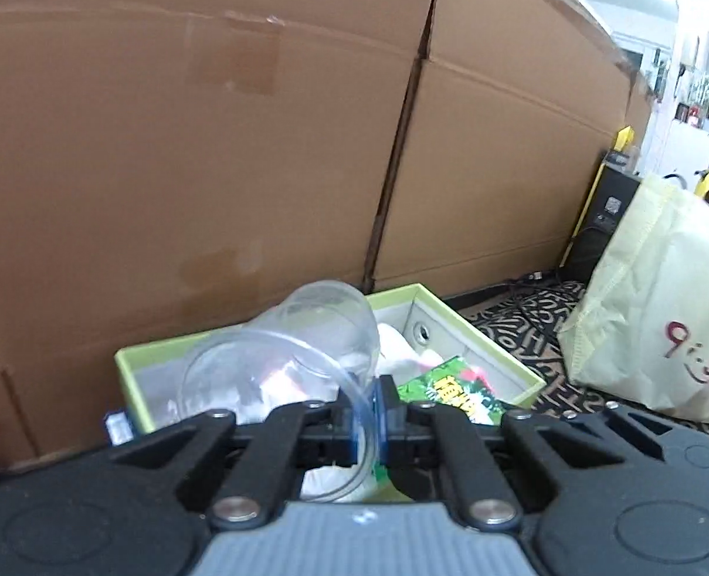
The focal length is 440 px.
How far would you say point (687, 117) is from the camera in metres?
1.297

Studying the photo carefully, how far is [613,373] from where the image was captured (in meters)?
0.436

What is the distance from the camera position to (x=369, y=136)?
0.343 m

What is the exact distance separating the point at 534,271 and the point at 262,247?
0.542 metres

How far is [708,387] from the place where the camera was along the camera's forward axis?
368 millimetres

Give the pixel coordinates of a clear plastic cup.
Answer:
(303, 349)

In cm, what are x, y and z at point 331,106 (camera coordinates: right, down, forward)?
(-1.7, -13.4, 30.3)

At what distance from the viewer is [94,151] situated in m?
0.206

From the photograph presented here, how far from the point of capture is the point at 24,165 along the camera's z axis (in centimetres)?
17.9

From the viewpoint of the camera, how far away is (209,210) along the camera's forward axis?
27.9 cm

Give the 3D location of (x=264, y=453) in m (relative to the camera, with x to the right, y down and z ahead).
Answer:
(-0.018, 0.032, 0.080)

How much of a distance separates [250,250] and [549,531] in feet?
0.967

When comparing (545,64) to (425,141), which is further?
(545,64)

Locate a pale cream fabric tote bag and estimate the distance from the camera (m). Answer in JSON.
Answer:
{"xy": [679, 308], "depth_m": 0.374}

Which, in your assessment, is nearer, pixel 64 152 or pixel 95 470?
pixel 95 470

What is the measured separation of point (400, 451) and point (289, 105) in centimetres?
25.1

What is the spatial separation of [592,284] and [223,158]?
476mm

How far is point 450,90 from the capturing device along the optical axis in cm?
37.1

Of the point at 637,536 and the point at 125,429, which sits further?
the point at 125,429
